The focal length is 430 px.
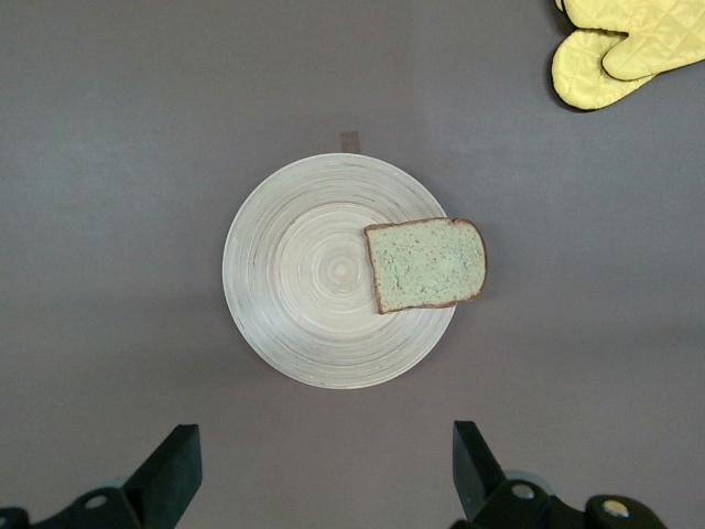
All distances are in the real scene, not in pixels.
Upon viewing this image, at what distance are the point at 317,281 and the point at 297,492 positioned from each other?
314mm

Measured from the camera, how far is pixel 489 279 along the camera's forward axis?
57.7cm

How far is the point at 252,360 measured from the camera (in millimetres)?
599

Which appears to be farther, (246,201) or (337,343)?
(337,343)

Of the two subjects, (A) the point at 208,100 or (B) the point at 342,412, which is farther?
(B) the point at 342,412

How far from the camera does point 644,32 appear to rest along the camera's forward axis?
507 millimetres

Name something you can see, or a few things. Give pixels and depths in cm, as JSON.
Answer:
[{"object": "plate", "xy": [310, 277], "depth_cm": 57.3}, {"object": "bread", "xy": [426, 266], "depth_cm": 52.6}]

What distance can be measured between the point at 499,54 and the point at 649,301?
1.263 feet

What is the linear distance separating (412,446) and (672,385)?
372 mm

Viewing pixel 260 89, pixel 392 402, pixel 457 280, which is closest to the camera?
pixel 457 280

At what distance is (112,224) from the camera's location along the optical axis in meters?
0.574

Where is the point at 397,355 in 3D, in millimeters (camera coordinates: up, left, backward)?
(-113, -54, -562)

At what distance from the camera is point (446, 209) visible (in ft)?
1.865

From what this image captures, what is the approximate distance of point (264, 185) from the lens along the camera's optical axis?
1.750ft

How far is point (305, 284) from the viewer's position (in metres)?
0.573

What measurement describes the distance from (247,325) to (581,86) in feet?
1.700

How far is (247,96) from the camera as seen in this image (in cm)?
55.2

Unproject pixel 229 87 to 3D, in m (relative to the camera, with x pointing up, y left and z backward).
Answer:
(0.235, 0.164, -0.550)
